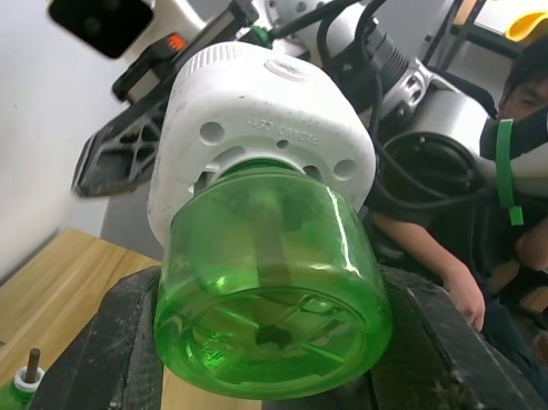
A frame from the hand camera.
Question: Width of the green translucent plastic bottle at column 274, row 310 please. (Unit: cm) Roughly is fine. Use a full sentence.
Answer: The span of the green translucent plastic bottle at column 274, row 310 from edge to edge is 4cm.

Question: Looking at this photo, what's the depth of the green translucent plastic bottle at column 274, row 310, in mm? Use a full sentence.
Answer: Along the camera's viewing axis, the green translucent plastic bottle at column 274, row 310 is 74mm out.

